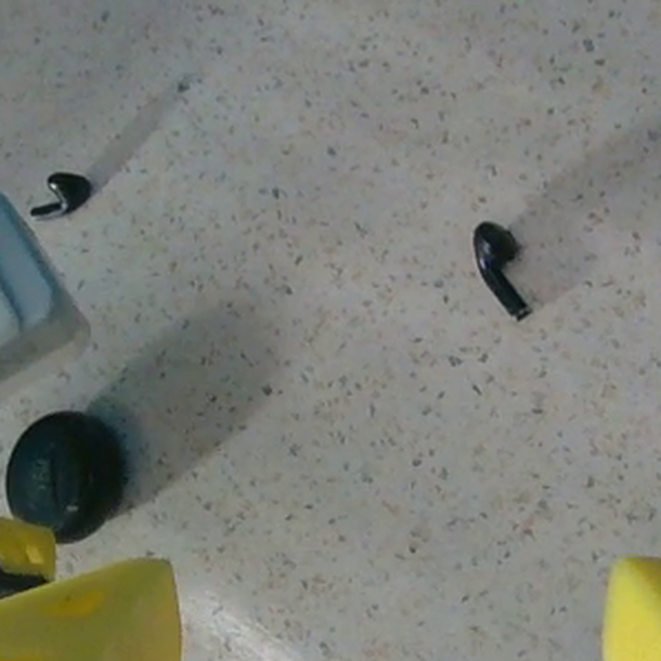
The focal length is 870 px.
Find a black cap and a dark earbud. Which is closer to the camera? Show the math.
Black cap: at (67, 474), depth ~ 31.6 cm
Dark earbud: at (498, 273), depth ~ 27.9 cm
Compare the depths: 27.9 < 31.6
Answer: dark earbud
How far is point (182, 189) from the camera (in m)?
0.348
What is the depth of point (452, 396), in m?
0.280
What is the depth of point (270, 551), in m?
0.295
